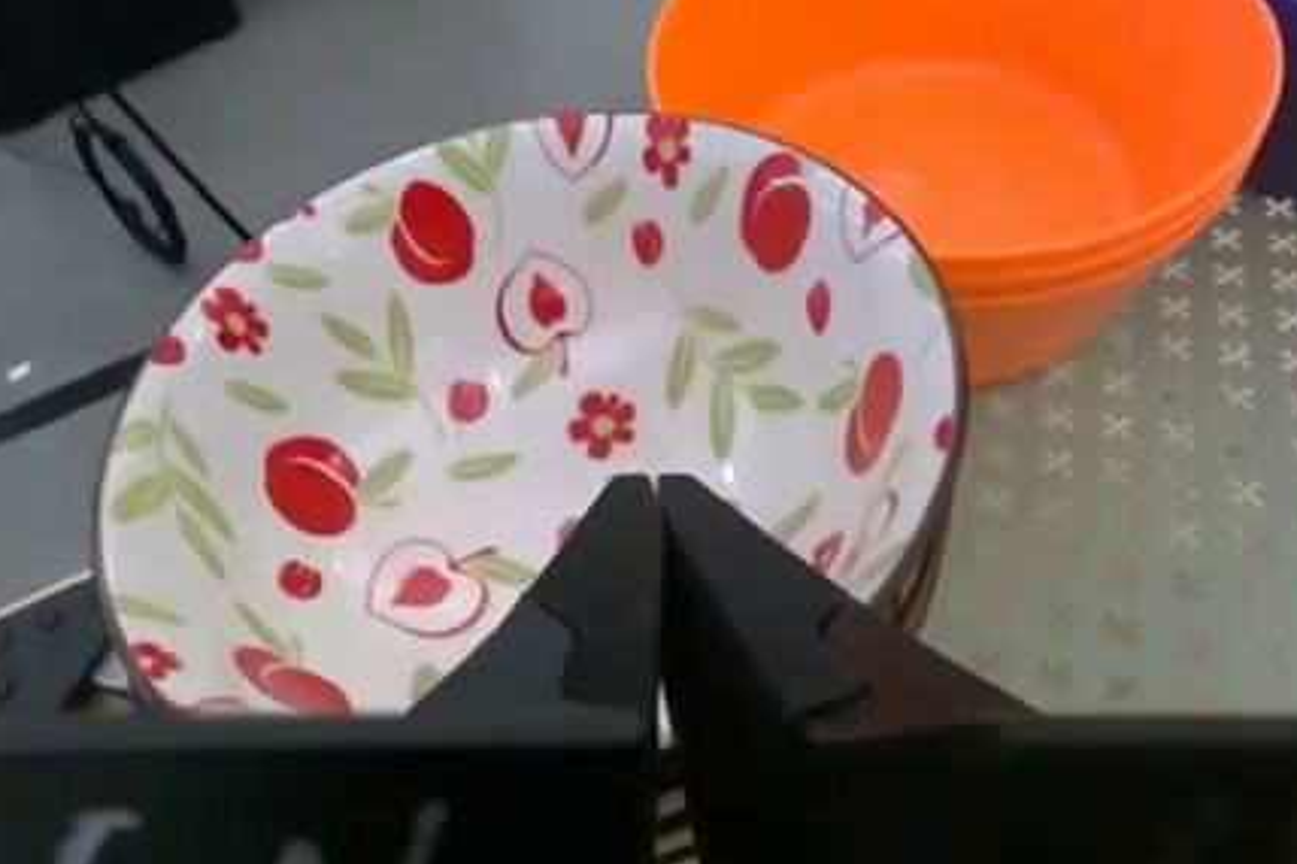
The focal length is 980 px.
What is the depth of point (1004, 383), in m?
0.209
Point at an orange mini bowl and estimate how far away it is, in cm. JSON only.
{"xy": [983, 34], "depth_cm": 23.8}
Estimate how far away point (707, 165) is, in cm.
16.5
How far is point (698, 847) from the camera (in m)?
0.085
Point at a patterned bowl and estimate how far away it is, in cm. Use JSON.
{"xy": [595, 298], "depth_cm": 18.7}
